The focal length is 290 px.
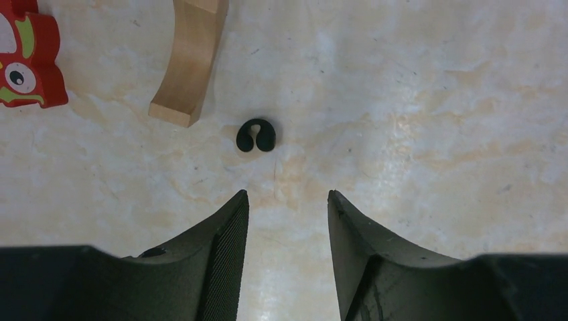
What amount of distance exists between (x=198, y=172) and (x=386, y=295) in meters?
0.173

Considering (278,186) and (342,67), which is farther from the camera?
(278,186)

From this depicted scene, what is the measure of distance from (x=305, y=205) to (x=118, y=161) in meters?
0.140

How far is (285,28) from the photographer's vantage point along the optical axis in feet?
0.584

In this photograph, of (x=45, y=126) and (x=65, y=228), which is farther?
(x=65, y=228)

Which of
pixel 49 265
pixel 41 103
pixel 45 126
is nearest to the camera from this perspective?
pixel 49 265

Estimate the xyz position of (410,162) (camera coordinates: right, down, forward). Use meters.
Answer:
(0.087, 0.001, 0.206)

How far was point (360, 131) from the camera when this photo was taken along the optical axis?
0.199 meters

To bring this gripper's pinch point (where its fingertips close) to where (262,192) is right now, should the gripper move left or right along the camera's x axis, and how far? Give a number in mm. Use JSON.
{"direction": "left", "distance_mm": 20}

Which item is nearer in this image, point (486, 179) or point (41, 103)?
point (41, 103)

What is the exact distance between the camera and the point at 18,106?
0.196 metres

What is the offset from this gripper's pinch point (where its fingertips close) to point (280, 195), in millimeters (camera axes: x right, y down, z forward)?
(-6, 7, 67)

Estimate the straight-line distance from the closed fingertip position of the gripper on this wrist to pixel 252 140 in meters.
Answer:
0.062

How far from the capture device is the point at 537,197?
0.704 ft

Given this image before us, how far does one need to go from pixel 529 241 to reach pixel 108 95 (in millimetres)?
332

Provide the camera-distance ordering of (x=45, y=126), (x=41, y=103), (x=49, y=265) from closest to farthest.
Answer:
1. (x=49, y=265)
2. (x=41, y=103)
3. (x=45, y=126)

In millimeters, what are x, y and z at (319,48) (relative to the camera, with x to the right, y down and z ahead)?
(20, -71, 182)

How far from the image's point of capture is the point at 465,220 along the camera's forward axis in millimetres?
221

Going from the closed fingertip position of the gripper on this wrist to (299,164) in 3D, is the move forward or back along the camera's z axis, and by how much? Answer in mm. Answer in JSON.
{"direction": "forward", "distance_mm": 59}

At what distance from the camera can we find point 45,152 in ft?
0.678

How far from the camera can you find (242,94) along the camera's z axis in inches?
7.55

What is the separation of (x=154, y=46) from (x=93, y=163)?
0.098 m

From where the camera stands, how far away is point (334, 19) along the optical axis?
0.578 feet

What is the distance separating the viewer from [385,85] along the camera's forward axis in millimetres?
189

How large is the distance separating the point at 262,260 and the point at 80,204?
0.485ft

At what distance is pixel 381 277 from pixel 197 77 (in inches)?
6.28

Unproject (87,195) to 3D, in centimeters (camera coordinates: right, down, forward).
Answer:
(-15.3, 2.7, 21.8)
